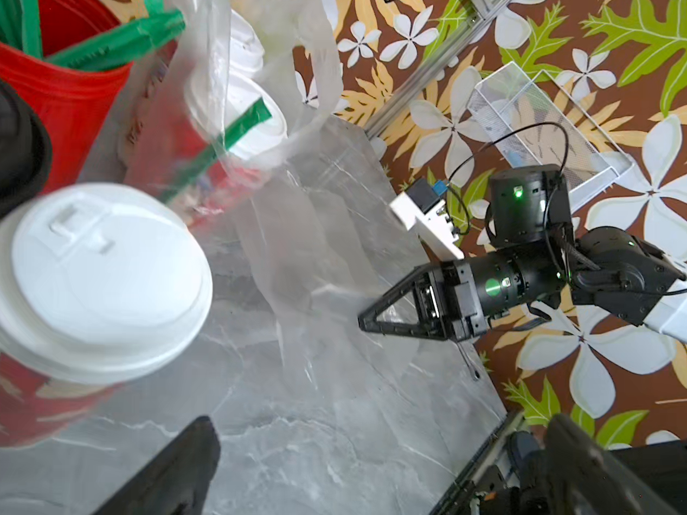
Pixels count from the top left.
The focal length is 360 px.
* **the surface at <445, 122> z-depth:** 854 mm
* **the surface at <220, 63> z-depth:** 259 mm
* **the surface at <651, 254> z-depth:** 302 mm
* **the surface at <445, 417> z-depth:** 580 mm
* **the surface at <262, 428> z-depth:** 378 mm
